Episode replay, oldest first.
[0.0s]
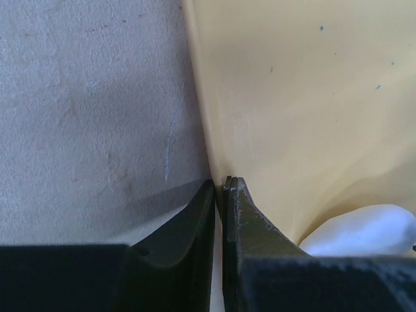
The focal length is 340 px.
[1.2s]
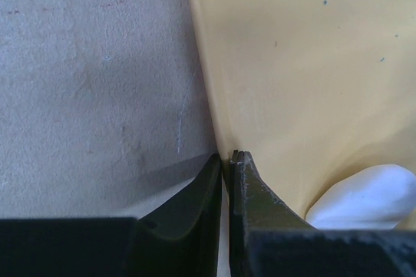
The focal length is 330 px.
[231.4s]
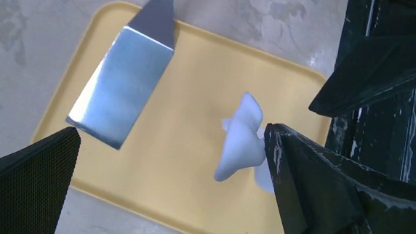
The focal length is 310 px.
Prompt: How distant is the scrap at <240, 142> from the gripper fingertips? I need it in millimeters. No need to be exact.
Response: 31 millimeters

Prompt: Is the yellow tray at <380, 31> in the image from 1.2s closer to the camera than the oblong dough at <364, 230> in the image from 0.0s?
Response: yes

